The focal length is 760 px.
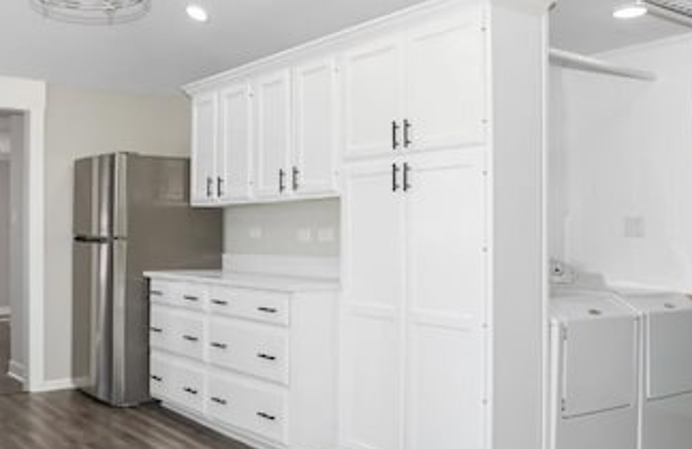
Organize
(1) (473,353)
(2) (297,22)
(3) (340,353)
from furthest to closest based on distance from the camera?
(2) (297,22), (3) (340,353), (1) (473,353)

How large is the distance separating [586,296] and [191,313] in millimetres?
2297

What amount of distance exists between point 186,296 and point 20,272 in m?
1.86

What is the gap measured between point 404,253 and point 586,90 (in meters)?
2.05

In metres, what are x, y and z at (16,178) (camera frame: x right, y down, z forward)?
(-2.69, -0.38, 5.90)

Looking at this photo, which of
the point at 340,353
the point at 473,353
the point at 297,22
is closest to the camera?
the point at 473,353

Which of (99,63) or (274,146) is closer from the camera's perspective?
(274,146)

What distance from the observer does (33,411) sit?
16.1ft

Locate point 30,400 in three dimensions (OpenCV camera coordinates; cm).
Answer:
(-227, 128, 522)

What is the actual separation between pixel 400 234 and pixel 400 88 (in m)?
0.69

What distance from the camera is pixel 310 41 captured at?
4.57 m

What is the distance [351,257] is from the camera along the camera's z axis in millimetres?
3991

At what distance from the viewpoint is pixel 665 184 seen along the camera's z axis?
4.77m

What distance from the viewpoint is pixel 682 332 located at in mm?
4213

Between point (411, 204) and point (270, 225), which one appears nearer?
point (411, 204)

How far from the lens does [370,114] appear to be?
3.91 meters

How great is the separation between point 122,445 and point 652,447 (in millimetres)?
2759

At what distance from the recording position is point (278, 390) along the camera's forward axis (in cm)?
405

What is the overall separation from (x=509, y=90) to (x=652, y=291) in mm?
1783

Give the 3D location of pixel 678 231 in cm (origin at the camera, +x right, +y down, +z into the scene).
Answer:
(184, 5, 469)

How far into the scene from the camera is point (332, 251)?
4.87 m

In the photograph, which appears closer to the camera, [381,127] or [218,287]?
[381,127]

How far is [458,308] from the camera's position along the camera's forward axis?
344 cm
